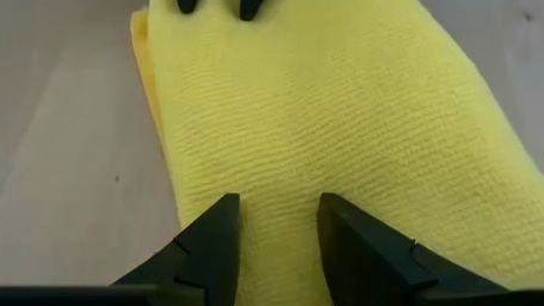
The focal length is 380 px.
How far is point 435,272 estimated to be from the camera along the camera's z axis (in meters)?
0.066

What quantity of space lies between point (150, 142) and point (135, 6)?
69 mm

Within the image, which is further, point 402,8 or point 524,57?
point 524,57

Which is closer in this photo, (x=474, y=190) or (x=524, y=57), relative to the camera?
(x=474, y=190)

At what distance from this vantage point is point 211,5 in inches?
5.89

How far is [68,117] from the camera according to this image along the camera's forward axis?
13.1cm

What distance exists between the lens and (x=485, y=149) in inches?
4.60

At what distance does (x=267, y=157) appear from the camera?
12.1 cm

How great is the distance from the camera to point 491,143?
118 millimetres

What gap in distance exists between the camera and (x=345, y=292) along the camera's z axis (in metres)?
0.086

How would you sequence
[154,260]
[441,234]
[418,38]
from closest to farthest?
1. [154,260]
2. [441,234]
3. [418,38]

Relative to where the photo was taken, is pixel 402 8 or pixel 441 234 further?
pixel 402 8

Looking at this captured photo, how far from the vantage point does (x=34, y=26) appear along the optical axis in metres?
0.149

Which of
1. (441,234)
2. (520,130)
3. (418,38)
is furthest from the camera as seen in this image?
(520,130)

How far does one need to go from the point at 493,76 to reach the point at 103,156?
0.161 m

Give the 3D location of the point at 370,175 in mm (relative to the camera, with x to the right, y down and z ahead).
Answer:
(29, 7, 117)

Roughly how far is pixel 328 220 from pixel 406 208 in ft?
0.103

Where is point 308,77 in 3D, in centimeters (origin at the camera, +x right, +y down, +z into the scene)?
(1.2, -2.6, 13.3)

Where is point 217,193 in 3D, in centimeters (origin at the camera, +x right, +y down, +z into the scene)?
(-1.7, 1.2, 11.7)

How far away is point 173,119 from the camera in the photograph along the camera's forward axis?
129 millimetres

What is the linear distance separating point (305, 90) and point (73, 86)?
8.6 cm

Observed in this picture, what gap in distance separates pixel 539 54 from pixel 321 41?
0.110 meters

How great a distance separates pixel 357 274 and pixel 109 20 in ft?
0.459
